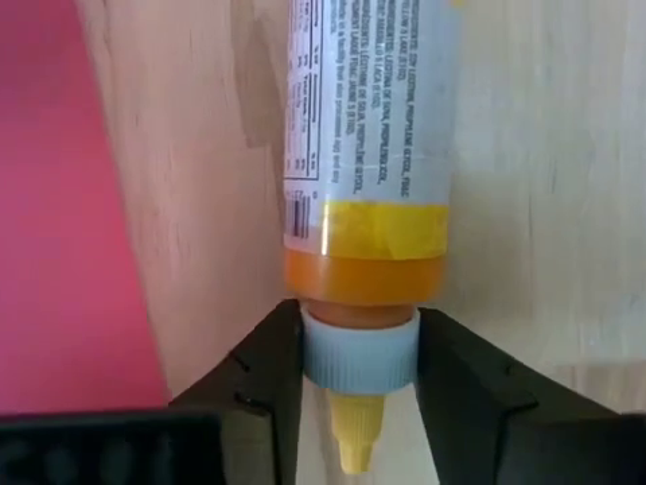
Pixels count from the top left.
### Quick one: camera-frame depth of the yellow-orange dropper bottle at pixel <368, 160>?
I'd say 3.1 inches.

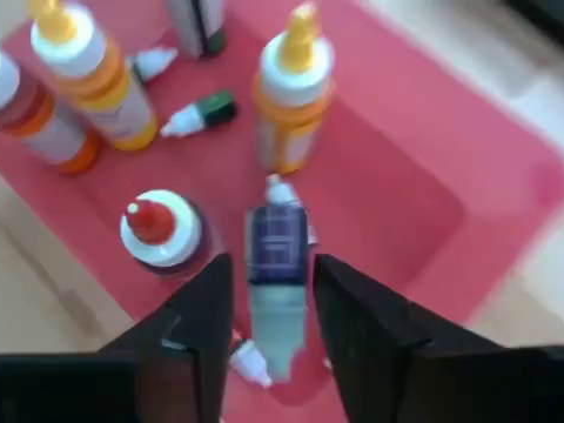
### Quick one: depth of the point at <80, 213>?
I'd say 9.1 inches.

